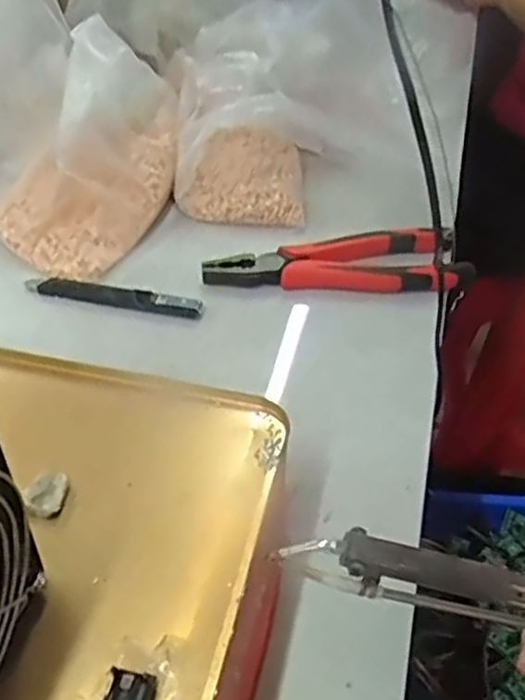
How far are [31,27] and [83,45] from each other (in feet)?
0.161

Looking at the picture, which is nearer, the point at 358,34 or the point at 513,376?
the point at 358,34

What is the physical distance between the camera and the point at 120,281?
1.727 feet

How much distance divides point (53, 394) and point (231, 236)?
0.242 meters

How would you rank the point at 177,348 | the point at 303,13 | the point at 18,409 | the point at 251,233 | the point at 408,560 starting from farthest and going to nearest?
the point at 303,13
the point at 251,233
the point at 177,348
the point at 18,409
the point at 408,560

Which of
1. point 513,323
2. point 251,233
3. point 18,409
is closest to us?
point 18,409

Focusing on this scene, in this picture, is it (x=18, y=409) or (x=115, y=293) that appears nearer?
(x=18, y=409)

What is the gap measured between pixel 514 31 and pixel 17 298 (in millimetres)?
710

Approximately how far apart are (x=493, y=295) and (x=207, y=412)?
1181 mm

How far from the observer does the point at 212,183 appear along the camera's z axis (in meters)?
0.585

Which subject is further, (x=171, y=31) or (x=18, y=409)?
(x=171, y=31)

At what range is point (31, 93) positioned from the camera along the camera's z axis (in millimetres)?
578

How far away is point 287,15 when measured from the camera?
61.6cm

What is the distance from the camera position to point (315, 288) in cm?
51.7

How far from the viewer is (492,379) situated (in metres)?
1.616

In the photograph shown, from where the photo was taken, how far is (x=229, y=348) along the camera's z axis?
0.494 metres

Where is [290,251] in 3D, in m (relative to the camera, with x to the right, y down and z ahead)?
(0.021, -0.074, 0.529)

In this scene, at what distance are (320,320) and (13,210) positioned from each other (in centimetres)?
26.1

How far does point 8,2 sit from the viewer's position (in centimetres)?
55.5

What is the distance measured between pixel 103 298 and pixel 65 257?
0.186 feet

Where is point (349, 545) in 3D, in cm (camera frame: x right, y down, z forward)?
(3.2, 7.2, 25.8)

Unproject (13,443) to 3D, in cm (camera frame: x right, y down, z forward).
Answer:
(-12.8, 4.8, 35.9)

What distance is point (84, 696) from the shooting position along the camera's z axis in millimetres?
260
